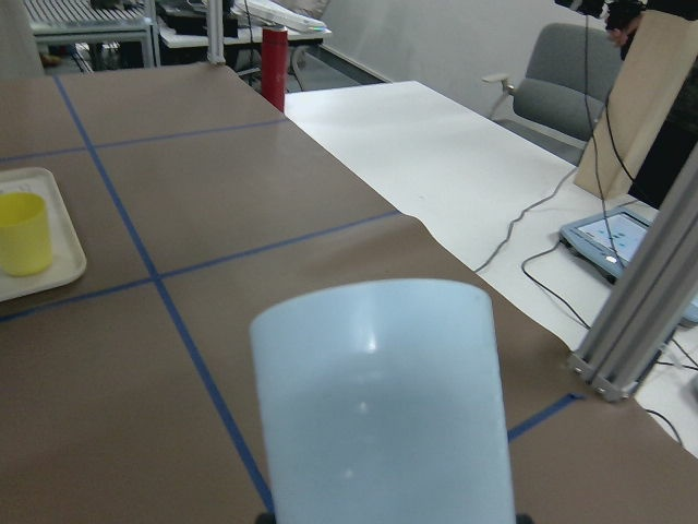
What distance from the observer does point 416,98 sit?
158.1cm

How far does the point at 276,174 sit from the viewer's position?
0.896 m

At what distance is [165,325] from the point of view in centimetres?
58.5

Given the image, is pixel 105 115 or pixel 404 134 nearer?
pixel 105 115

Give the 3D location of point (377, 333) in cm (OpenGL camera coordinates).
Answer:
(0.7, -1.8, -12.6)

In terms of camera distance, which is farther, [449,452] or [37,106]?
[37,106]

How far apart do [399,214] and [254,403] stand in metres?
0.425

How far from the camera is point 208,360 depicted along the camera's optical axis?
0.552 metres

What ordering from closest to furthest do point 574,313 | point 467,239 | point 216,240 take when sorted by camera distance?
point 216,240 → point 574,313 → point 467,239

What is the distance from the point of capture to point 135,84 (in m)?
1.159

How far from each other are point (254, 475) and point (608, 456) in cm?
35.1

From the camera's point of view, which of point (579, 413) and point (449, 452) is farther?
point (579, 413)

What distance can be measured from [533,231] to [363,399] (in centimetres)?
98.9

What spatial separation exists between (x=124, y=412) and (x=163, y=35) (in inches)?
67.03

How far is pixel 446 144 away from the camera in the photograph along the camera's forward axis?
1332mm

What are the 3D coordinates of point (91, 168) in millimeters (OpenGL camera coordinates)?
(-435, 154, -845)

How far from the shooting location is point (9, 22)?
144.5 cm

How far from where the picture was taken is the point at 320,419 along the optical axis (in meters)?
0.126

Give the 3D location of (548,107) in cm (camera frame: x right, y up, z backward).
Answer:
(87.9, 67.9, -224.0)

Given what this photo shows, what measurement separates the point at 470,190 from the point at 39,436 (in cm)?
93.7

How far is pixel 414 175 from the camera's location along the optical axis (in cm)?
117.2

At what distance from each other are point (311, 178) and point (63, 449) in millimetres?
576

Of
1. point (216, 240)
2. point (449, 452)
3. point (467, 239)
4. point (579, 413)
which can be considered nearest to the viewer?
point (449, 452)
